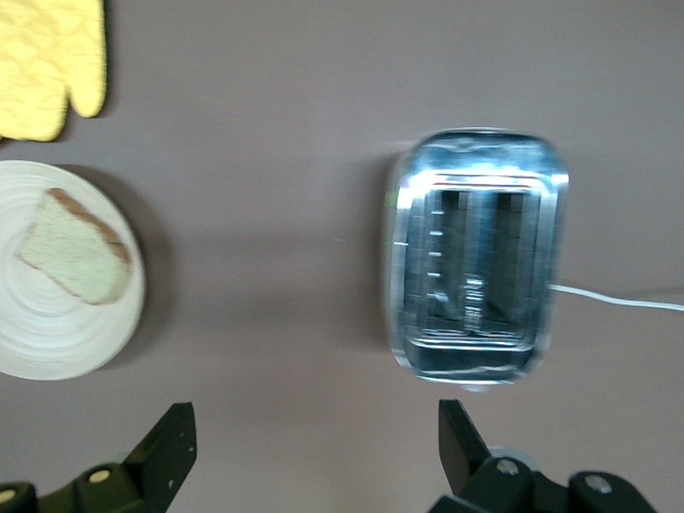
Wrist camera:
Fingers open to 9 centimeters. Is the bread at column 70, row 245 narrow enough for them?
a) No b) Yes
a
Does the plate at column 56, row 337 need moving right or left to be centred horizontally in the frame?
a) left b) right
b
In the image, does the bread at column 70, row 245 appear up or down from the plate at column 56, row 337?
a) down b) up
b
